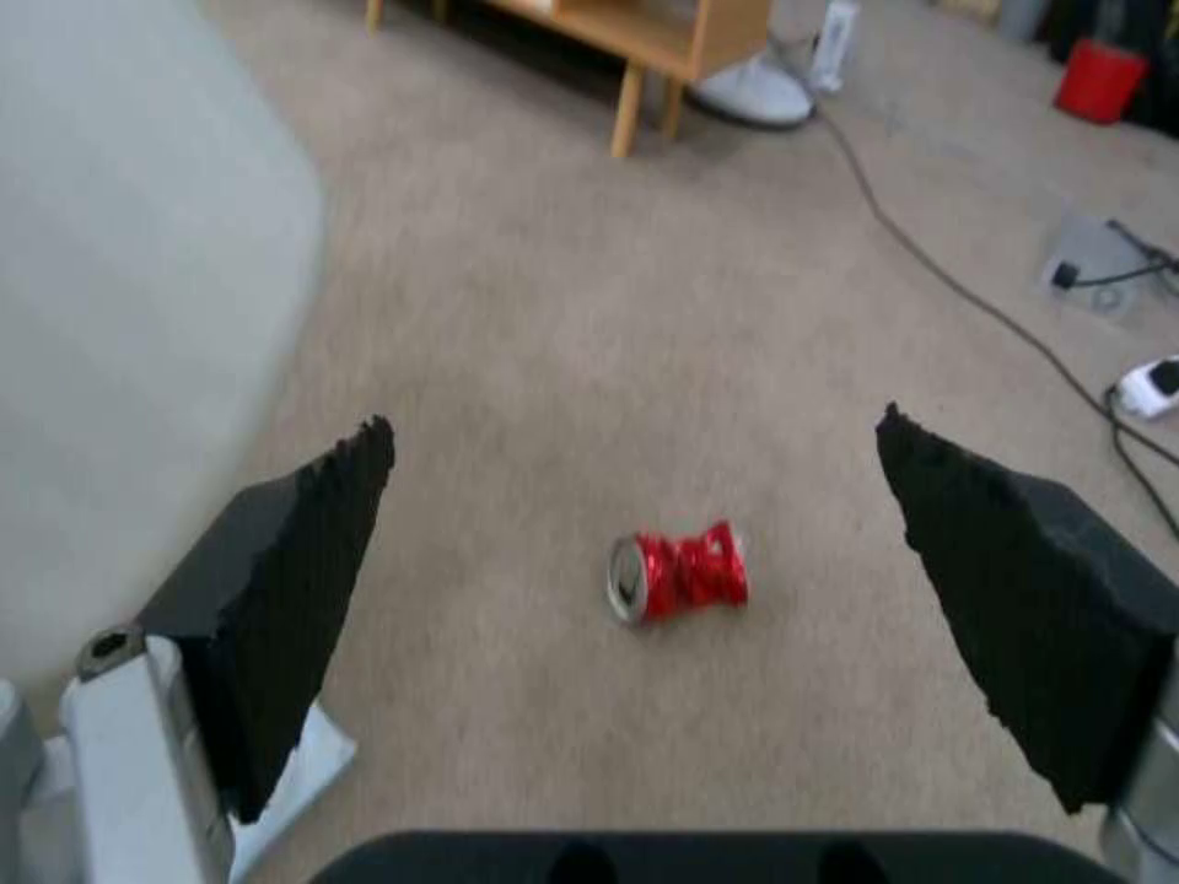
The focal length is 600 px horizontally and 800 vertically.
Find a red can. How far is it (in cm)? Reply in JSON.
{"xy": [680, 573], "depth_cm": 50.1}
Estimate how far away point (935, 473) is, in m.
0.103
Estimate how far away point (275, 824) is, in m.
0.363
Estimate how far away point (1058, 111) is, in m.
2.008
